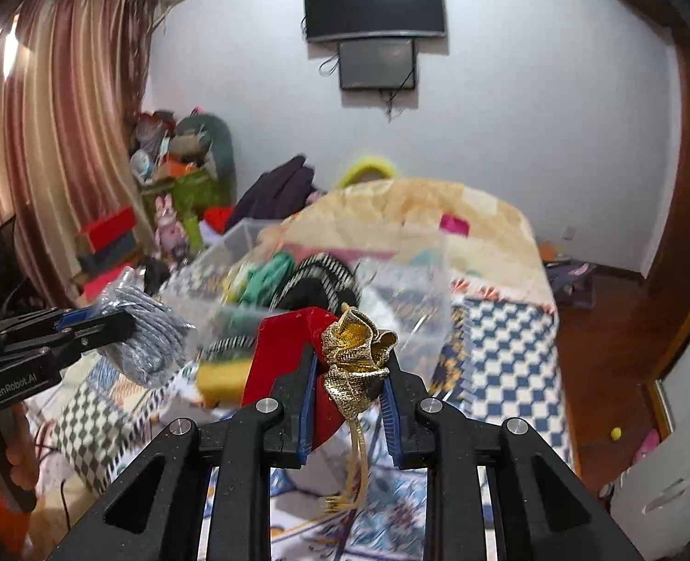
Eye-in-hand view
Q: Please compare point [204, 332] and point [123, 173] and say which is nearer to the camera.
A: point [204, 332]
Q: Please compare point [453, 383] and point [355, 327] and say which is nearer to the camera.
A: point [355, 327]
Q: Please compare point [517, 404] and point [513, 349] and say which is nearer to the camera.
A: point [517, 404]
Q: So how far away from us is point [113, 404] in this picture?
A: roughly 20.9cm
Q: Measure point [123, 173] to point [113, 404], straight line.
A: roughly 177.6cm
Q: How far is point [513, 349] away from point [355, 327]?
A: roughly 21.9cm
